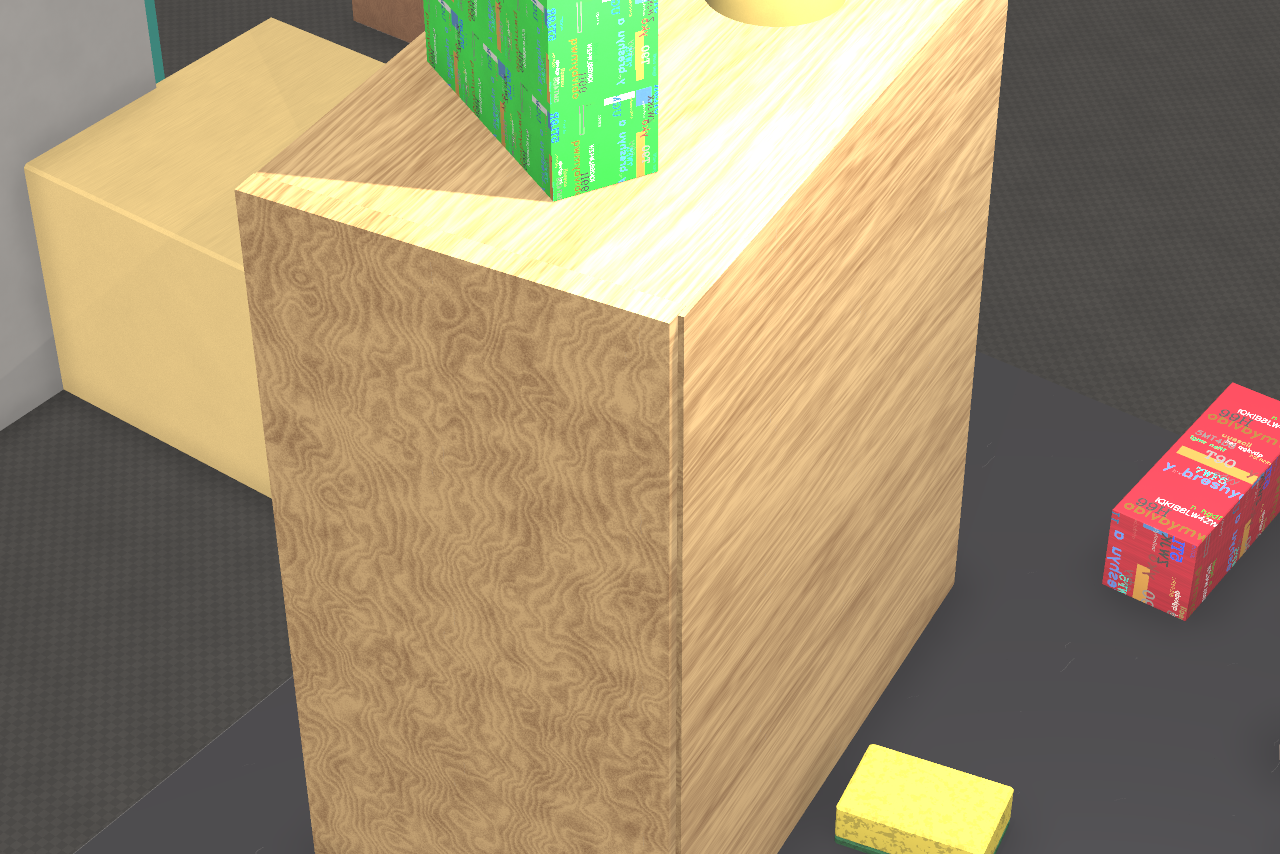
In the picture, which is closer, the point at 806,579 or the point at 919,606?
the point at 806,579

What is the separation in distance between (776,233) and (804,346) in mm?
112

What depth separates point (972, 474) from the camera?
2047 mm

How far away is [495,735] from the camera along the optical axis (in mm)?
1562

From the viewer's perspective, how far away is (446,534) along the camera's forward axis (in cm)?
147.9

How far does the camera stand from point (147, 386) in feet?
9.89

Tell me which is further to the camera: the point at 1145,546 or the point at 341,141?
the point at 1145,546

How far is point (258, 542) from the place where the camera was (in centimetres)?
291.8

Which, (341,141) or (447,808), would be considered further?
(447,808)

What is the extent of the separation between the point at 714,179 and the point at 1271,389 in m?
1.86

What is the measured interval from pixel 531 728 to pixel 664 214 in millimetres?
341

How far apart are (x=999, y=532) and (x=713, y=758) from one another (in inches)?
19.93

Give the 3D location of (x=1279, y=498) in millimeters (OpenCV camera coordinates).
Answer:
(489, 55, 1994)

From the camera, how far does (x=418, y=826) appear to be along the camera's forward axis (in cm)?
165.3

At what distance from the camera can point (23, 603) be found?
9.320 feet

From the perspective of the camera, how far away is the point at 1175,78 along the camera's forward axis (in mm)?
3697

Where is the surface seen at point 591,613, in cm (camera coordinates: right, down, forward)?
(-2.7, 10.4, 145.7)
